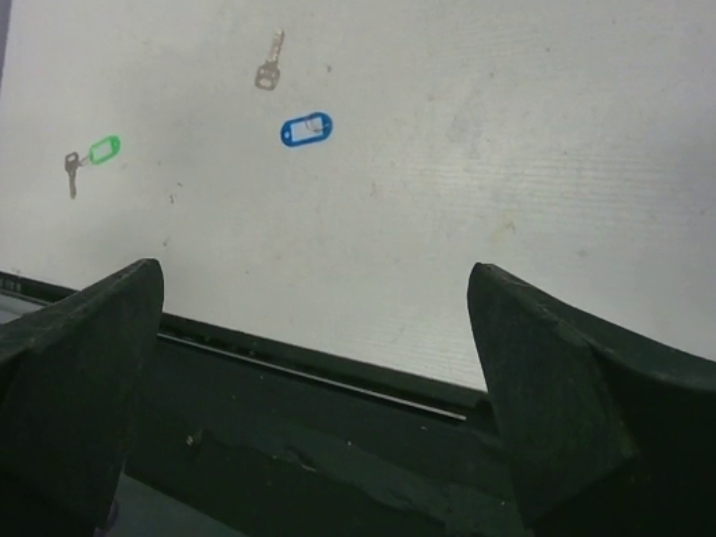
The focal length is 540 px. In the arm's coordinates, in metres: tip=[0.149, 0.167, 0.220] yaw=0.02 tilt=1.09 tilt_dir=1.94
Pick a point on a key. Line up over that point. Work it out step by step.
Key: at (268, 73)
Going straight down, the gripper lands at: (514, 271)
Error right in the image ≈ -0.200 m
Error up in the image ≈ 0.168 m
Image right, in the arm's axes = (cos(yaw), sin(yaw)) = (cos(0.02), sin(0.02)) = (1.000, 0.020)
Image up, in the arm's axes = (-sin(yaw), cos(yaw)) = (-0.020, 1.000)
Move = error right * image right + error up * image up = -0.200 * (1.000, 0.020) + 0.168 * (-0.020, 1.000) = (-0.203, 0.164) m
New position = tip + move = (0.149, 0.167) + (-0.203, 0.164) = (-0.054, 0.331) m
Length of the move = sqrt((-0.203)^2 + 0.164^2) = 0.261 m
Lined up before moving (within 0.02 m)? 0.261 >= 0.02, so no
